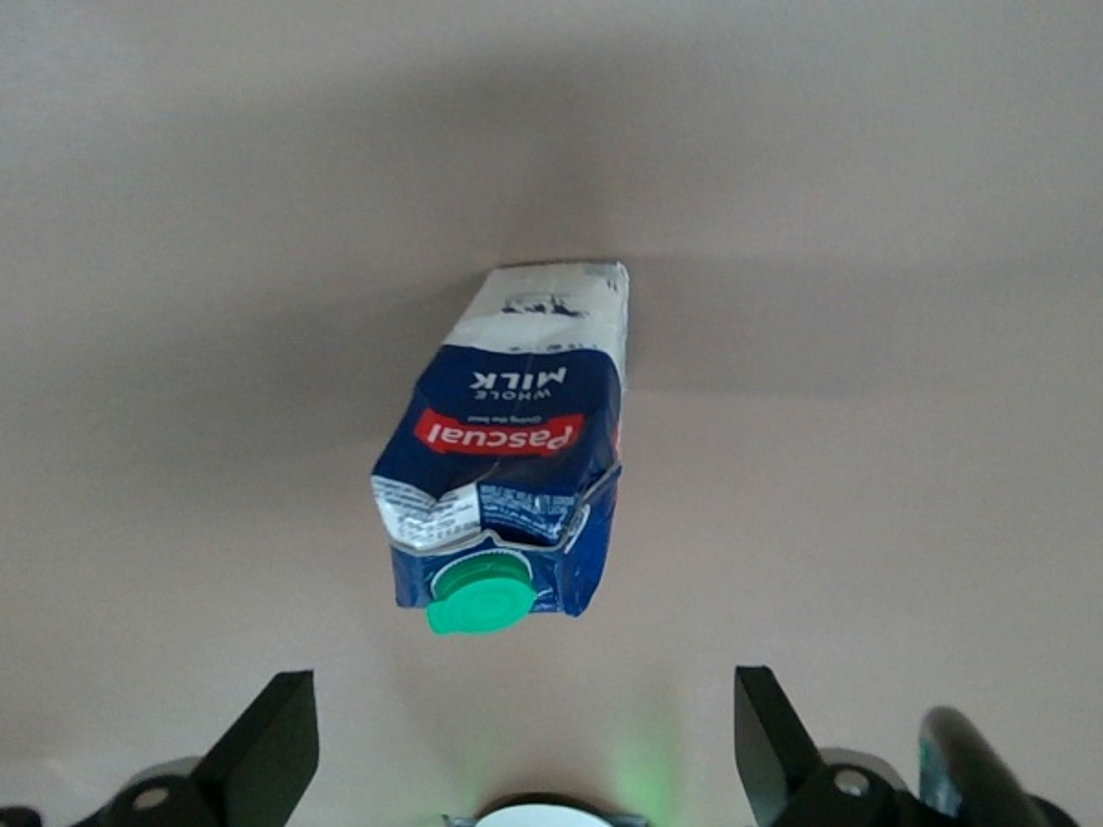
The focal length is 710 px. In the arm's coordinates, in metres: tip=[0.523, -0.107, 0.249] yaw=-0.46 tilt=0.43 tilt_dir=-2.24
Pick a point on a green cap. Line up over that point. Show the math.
Green cap: at (484, 593)
Spot straight below the gripper: (550, 532)
Gap right in the picture ≈ -0.022 m
Gap up in the picture ≈ -0.024 m
Picture right, in the arm's axes = (cos(yaw), sin(yaw)) = (cos(-0.46), sin(-0.46)) = (0.896, -0.444)
Picture up, in the arm's axes = (-sin(yaw), cos(yaw)) = (0.444, 0.896)
Move = gap right × picture right + gap up × picture up = -0.022 × (0.896, -0.444) + (-0.024) × (0.444, 0.896) = (-0.030, -0.012) m
New position = tip + move = (0.523, -0.107) + (-0.030, -0.012) = (0.493, -0.119) m
Distance to move = √((-0.030)² + (-0.012)²) = 0.032 m
Lined up to begin with (within 0.02 m)? 0.032 ≥ 0.02, so no
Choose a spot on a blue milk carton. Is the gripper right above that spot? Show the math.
Blue milk carton: at (497, 472)
Spot straight below the gripper: (550, 532)
Gap right in the picture ≈ -0.017 m
Gap up in the picture ≈ 0.013 m
Picture right, in the arm's axes = (cos(yaw), sin(yaw)) = (cos(-0.46), sin(-0.46)) = (0.896, -0.444)
Picture up, in the arm's axes = (-sin(yaw), cos(yaw)) = (0.444, 0.896)
Move = gap right × picture right + gap up × picture up = -0.017 × (0.896, -0.444) + 0.013 × (0.444, 0.896) = (-0.009, 0.019) m
New position = tip + move = (0.523, -0.107) + (-0.009, 0.019) = (0.514, -0.088) m
Distance to move = √((-0.009)² + 0.019²) = 0.021 m
Lined up (within 0.02 m)? 0.021 ≥ 0.02, so no
